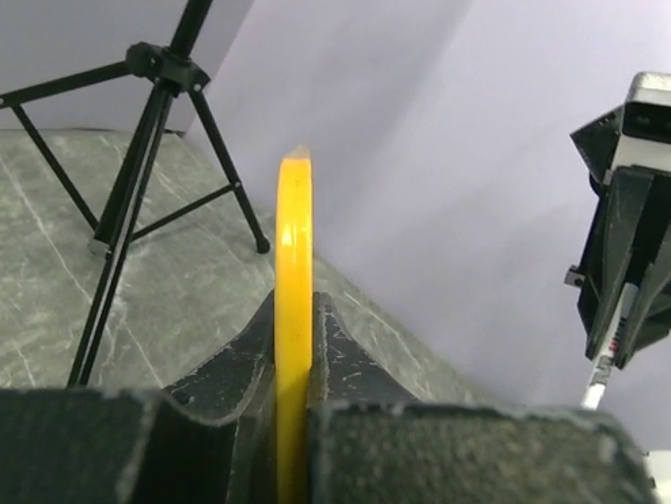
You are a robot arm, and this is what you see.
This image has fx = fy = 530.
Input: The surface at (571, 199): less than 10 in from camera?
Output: No.
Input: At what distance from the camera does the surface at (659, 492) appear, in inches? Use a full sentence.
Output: In camera coordinates, the surface at (659, 492) has a depth of 17.5 in.
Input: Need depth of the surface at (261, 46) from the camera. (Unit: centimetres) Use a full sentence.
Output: From where the picture was taken, the surface at (261, 46) is about 83.6 cm away.
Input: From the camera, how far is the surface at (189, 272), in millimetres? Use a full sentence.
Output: From the viewpoint of this photo, the surface at (189, 272) is 606 mm away.
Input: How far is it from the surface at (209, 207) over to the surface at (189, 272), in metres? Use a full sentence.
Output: The direct distance between the surface at (209, 207) and the surface at (189, 272) works out to 0.169 m.
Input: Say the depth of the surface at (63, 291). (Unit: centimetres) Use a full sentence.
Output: The camera sees the surface at (63, 291) at a depth of 47.8 cm.
